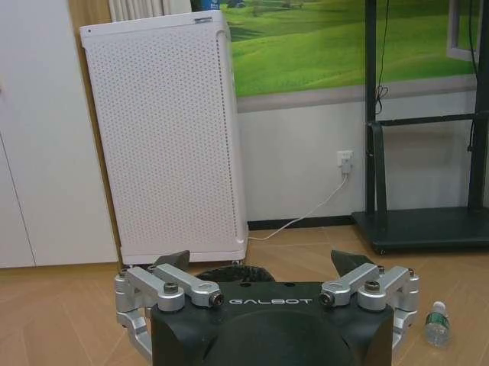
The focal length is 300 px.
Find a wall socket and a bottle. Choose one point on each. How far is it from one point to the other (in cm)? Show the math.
Wall socket: pixel (347, 154), depth ≈ 164.2 cm
Bottle: pixel (437, 325), depth ≈ 82.5 cm
Offset in the image plane ≈ 56.6 cm
Depth offset = 164.2 - 82.5 = 81.7 cm
Distance = sqrt(offset in the image plane^2 + depth offset^2) = sqrt(56.6^2 + 81.7^2) = 99.4 cm
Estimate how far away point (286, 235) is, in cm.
168.1
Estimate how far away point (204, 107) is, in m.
1.17
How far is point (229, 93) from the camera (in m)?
1.19
